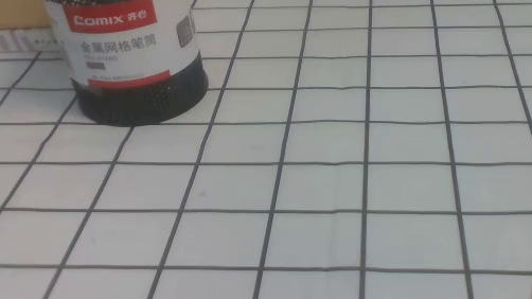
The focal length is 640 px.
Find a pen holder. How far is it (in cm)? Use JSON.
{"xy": [133, 50], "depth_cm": 36.4}
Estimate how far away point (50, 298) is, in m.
0.295
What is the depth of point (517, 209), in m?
0.324
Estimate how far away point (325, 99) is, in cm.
40.8
